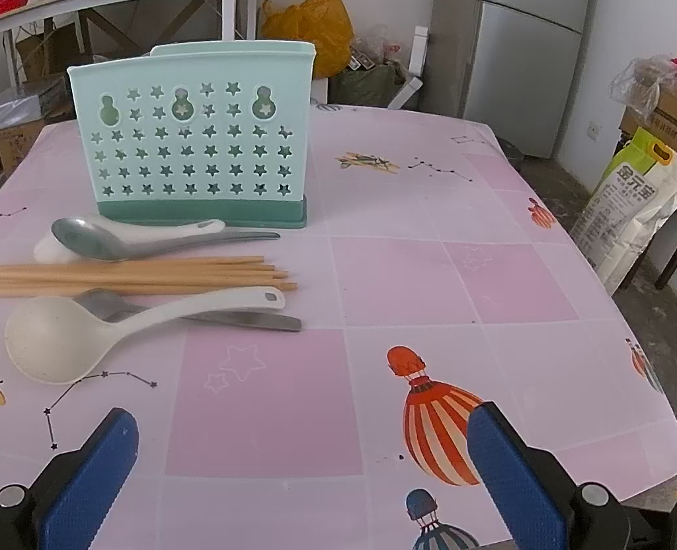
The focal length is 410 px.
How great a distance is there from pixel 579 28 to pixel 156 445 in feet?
7.29

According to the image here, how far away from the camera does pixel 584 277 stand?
13.01 inches

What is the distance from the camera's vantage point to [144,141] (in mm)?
273

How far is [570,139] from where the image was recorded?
1.82m

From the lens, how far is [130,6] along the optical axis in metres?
1.61

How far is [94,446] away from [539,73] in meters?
2.10

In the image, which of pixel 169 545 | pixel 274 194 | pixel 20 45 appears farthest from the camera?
pixel 20 45

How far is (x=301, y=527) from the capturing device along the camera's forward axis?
156mm

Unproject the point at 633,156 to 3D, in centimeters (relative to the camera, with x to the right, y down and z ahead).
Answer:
(94.0, -38.5, 100.0)

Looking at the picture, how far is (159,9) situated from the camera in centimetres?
164.2

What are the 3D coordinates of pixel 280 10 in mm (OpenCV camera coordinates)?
(-233, -1223, 1579)

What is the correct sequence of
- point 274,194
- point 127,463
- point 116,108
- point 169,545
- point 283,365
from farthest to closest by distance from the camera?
point 274,194 → point 116,108 → point 283,365 → point 169,545 → point 127,463

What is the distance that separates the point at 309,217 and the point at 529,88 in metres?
1.83

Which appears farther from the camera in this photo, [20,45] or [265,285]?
[20,45]

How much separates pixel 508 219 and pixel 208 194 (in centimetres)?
28.9

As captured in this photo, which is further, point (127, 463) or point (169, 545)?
point (169, 545)

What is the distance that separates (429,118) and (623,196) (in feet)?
2.68

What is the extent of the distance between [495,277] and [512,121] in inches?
71.05

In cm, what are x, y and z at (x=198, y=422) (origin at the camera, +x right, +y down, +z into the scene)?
(-7.1, 7.5, 18.9)

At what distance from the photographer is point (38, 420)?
168mm

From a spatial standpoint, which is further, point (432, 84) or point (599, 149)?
point (432, 84)

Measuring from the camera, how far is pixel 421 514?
166 millimetres

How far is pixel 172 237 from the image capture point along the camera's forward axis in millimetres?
299
